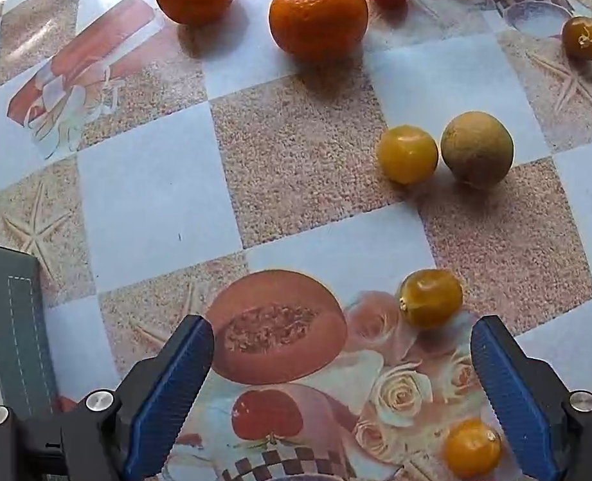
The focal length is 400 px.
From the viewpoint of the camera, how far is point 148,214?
0.151 metres

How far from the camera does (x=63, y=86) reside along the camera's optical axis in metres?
0.163

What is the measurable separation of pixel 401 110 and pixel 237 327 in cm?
10.5

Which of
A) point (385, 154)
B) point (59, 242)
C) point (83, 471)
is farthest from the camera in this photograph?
point (59, 242)

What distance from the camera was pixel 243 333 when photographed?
143mm

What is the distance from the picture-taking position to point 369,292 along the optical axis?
0.461ft

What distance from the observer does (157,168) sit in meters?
0.153

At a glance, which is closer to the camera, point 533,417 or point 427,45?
point 533,417

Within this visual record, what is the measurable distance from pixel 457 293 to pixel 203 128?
0.377 feet

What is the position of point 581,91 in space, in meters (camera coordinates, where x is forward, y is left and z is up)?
(0.142, -0.133, 0.069)

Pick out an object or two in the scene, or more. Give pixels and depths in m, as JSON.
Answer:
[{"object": "yellow tomato", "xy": [430, 298], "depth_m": 0.122}]

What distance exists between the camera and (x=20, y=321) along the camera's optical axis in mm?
132

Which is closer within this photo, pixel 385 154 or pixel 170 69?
pixel 385 154

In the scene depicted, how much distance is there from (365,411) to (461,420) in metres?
0.038

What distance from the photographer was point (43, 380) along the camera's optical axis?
0.137 m

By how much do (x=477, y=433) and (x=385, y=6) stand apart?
0.181 meters

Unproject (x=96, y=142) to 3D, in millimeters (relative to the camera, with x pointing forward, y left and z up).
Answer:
(157, 90, 42)

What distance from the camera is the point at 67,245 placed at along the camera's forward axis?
153mm
